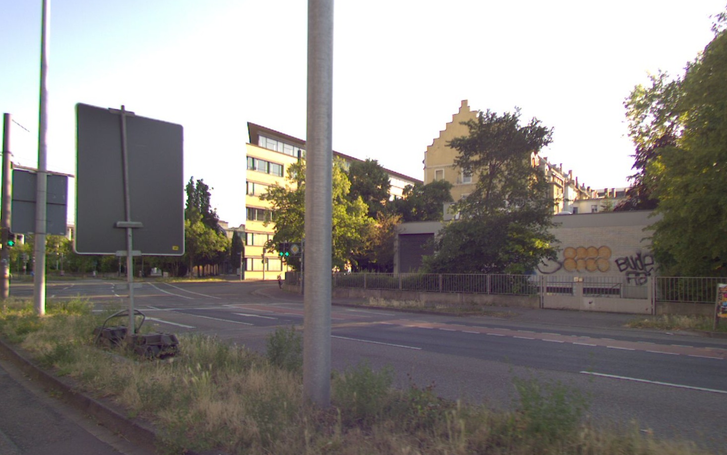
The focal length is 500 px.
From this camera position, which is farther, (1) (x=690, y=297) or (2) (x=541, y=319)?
(1) (x=690, y=297)

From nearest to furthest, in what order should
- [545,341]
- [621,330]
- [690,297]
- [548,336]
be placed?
[545,341], [548,336], [621,330], [690,297]

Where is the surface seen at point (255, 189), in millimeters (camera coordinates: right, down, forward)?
(-15474, -5334, 71938)

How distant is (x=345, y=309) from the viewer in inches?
903

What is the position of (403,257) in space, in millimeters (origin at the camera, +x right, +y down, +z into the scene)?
(3133, 2249, 38542)

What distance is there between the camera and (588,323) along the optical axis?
15537 mm

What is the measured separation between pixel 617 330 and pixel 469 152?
11206mm

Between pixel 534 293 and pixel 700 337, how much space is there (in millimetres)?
7798

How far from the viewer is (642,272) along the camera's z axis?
28643 millimetres

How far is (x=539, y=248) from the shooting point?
2095cm

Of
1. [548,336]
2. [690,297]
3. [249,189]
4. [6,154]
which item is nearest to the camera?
[548,336]

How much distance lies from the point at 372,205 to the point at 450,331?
3340 centimetres

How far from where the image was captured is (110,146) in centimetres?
715

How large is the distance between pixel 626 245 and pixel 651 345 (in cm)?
2106

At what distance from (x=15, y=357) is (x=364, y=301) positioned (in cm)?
1598

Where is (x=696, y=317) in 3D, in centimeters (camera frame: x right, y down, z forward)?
(1094, 285, 1589)

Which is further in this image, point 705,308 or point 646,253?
point 646,253

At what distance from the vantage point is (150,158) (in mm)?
7439

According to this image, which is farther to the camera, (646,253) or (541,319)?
(646,253)

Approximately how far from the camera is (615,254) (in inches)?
1162

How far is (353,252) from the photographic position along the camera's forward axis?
118 ft

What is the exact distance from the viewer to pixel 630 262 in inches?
1141

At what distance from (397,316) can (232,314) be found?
6474 millimetres
